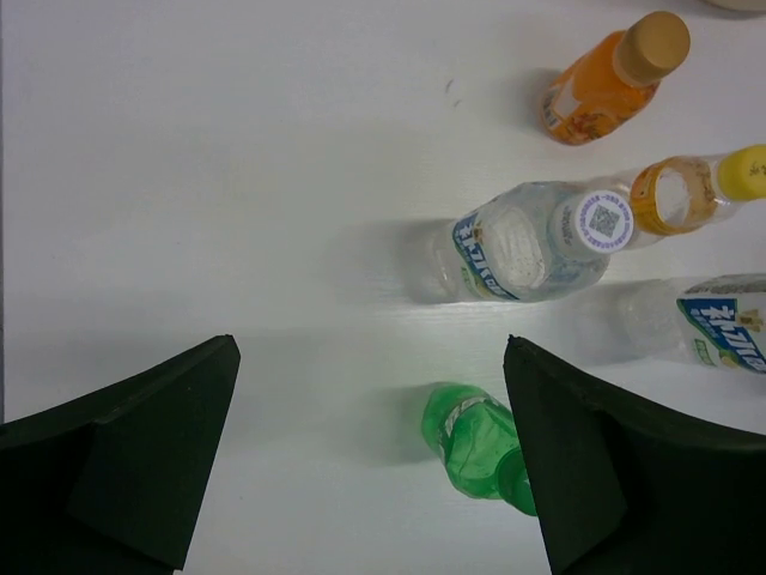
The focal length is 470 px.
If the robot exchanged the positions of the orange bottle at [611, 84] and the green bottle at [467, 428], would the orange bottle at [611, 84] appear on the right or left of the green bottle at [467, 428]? left
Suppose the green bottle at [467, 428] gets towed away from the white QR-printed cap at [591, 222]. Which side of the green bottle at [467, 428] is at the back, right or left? right
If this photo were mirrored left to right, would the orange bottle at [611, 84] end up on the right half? no
